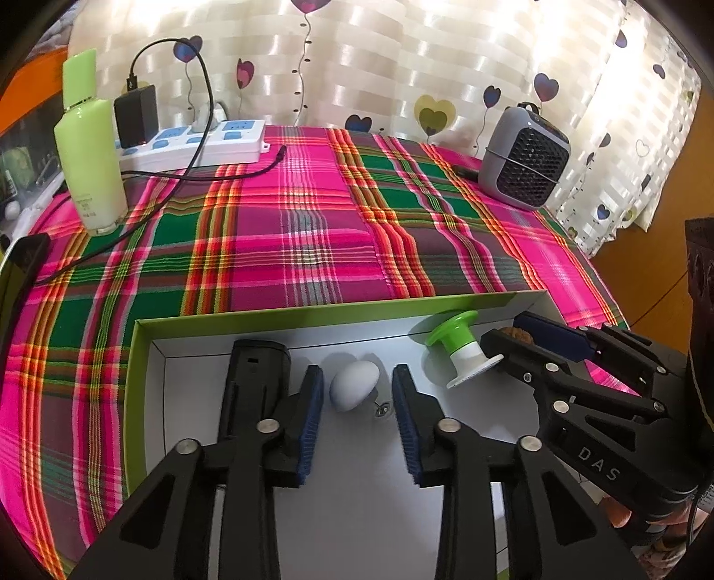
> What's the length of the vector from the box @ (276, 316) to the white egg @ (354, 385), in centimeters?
That's roughly 4.3cm.
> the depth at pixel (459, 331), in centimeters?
Maybe 13.2cm.
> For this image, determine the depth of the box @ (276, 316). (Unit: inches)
About 4.3in from the camera.
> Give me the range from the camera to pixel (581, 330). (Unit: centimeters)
Close to 12.6cm.
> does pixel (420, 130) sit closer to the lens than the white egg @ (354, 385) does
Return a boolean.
false
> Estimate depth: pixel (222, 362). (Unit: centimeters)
Estimated at 12.1cm.
